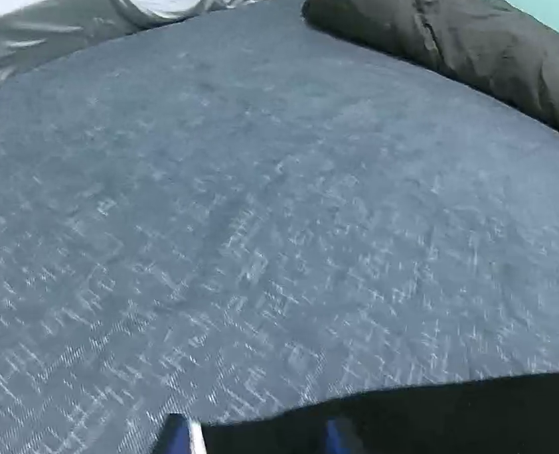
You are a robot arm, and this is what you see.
Find the depth of point column 270, row 170. Measure in meters. A rough figure will do. Just the number. 0.33
How much distance lies between point column 164, row 36 and point column 220, row 432, point to point? Measure in meters. A rough figure will do. Just the number. 0.60
Which is closer to the camera if you compare point column 155, row 12 and point column 183, row 314? point column 183, row 314
Is point column 49, row 111 further away from the camera than point column 220, row 432? Yes.
From the camera, how far is point column 425, row 285? Measure in meters. A rough figure will do. Just the number. 0.26
Could you tell me how far apart point column 425, row 285 and point column 155, row 12 really are? Measure in meters. A rough figure will do. Just the number. 0.61
